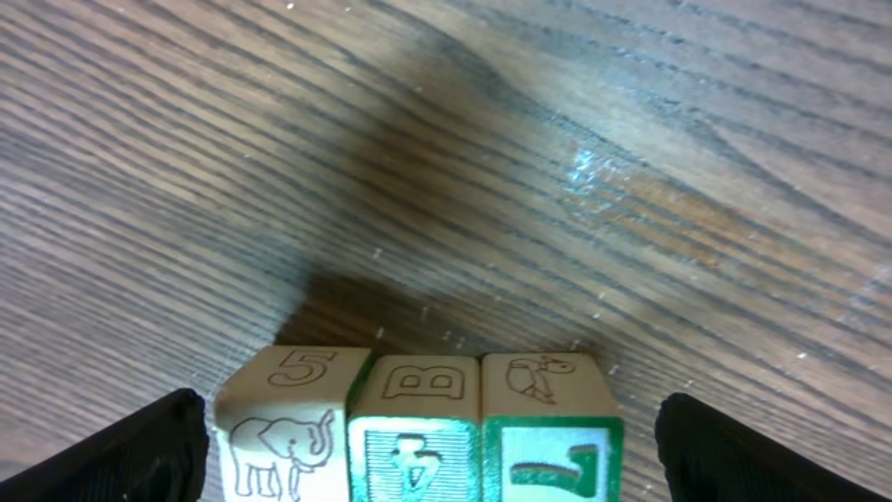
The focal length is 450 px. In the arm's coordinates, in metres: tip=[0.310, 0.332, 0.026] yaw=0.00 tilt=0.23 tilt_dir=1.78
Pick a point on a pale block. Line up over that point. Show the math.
Pale block: pixel (283, 399)
Going straight down, the gripper lands at: (441, 409)
Gap right in the picture ≈ -0.034 m
Gap up in the picture ≈ 0.002 m
Picture right, in the arm's axes = (cos(yaw), sin(yaw)) = (cos(0.00), sin(0.00)) = (1.000, 0.000)
Picture up, in the arm's axes = (-sin(yaw), cos(yaw)) = (0.000, 1.000)
Move = gap right × picture right + gap up × picture up = -0.034 × (1.000, 0.000) + 0.002 × (0.000, 1.000) = (-0.034, 0.002) m
Goal = tip + move = (0.310, 0.332) + (-0.034, 0.002) = (0.276, 0.334) m
Distance to move = √((-0.034)² + 0.002²) = 0.034 m
Lined up before the move (within 0.02 m)? 0.034 ≥ 0.02, so no
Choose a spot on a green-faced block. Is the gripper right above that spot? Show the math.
Green-faced block: pixel (552, 423)
Going straight down, the gripper lands at: (441, 409)
Gap right in the picture ≈ 0.023 m
Gap up in the picture ≈ 0.000 m
Picture right, in the arm's axes = (cos(yaw), sin(yaw)) = (cos(0.00), sin(0.00)) = (1.000, 0.000)
Picture up, in the arm's axes = (-sin(yaw), cos(yaw)) = (0.000, 1.000)
Move = gap right × picture right + gap up × picture up = 0.023 × (1.000, 0.000) + 0.000 × (0.000, 1.000) = (0.023, 0.000) m
Goal = tip + move = (0.310, 0.332) + (0.023, 0.000) = (0.333, 0.332) m
Distance to move = √(0.023² + 0.000²) = 0.023 m
Lined up (within 0.02 m)? 0.023 ≥ 0.02, so no
